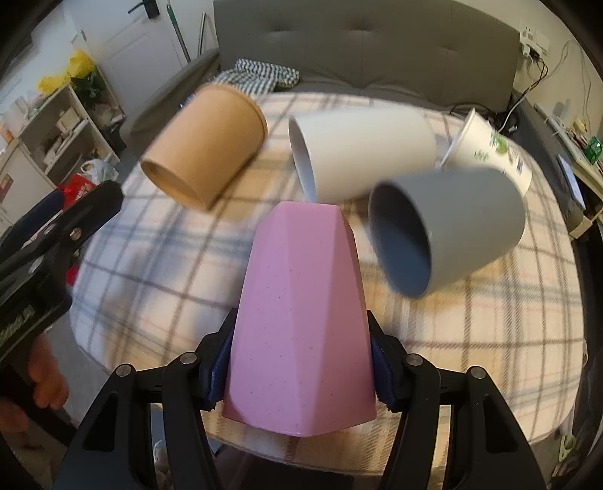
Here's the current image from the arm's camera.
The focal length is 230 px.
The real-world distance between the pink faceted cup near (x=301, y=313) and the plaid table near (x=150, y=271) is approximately 159 mm.
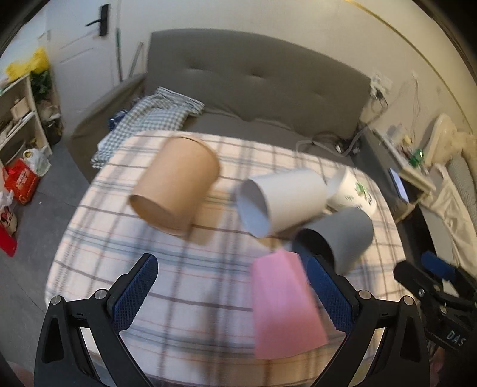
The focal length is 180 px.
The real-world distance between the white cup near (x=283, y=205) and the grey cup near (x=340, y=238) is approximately 69 mm.
